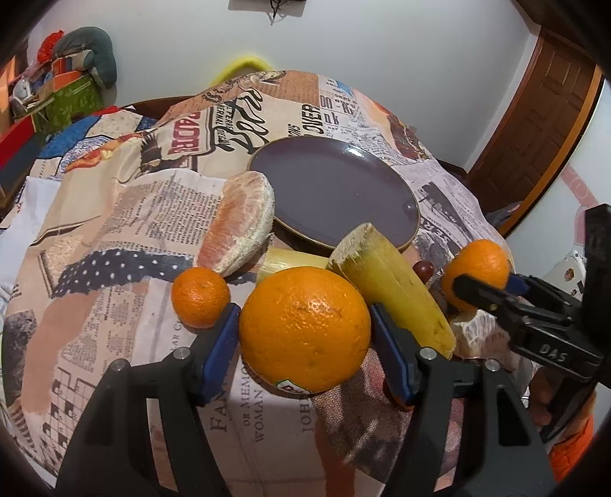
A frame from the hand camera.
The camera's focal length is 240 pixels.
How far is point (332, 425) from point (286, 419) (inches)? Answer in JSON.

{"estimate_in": 1.1}

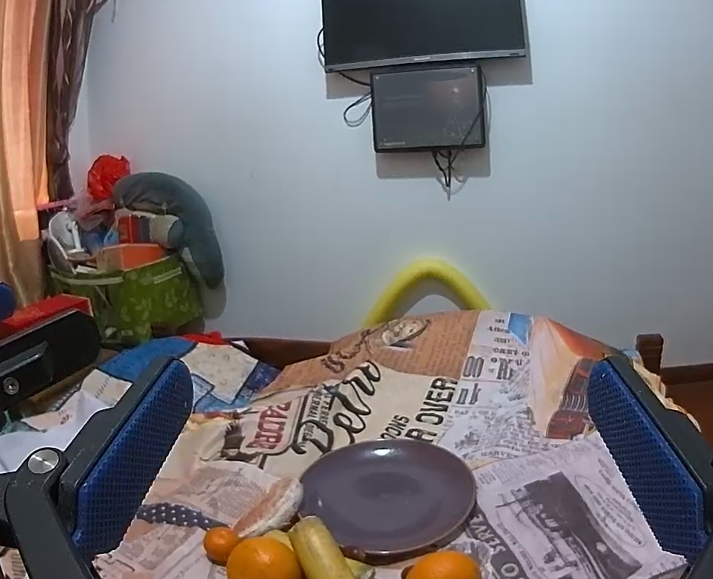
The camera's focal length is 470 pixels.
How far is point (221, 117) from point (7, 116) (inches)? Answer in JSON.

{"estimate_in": 38.8}

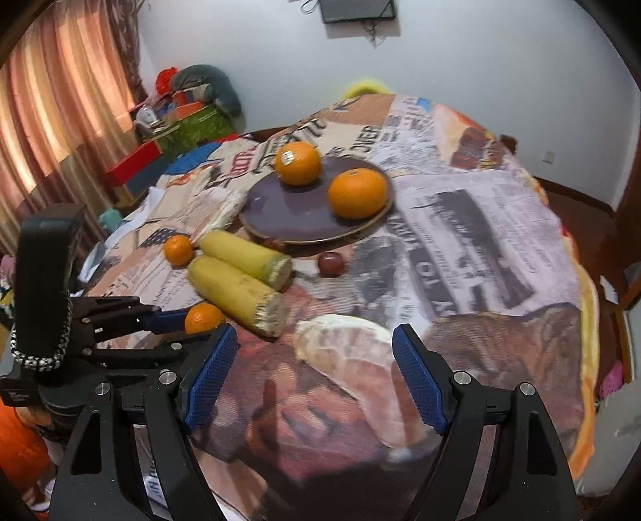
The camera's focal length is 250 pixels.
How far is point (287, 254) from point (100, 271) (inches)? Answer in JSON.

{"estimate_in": 13.5}

